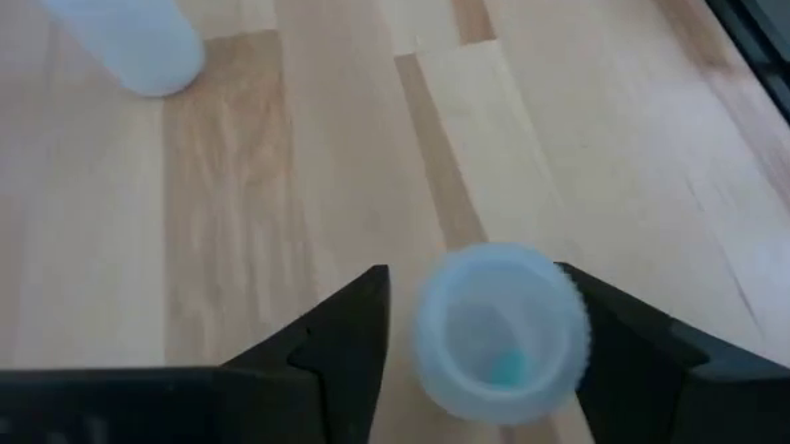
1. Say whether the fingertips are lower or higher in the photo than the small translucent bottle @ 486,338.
higher
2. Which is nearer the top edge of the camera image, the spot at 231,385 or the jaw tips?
the jaw tips
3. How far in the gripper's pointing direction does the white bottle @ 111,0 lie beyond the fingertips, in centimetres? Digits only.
4.9
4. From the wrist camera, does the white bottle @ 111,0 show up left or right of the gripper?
left
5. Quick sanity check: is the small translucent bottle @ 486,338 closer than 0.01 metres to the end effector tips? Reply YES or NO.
NO
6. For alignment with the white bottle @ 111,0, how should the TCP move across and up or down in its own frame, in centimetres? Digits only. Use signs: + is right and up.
-10.9, 7.1
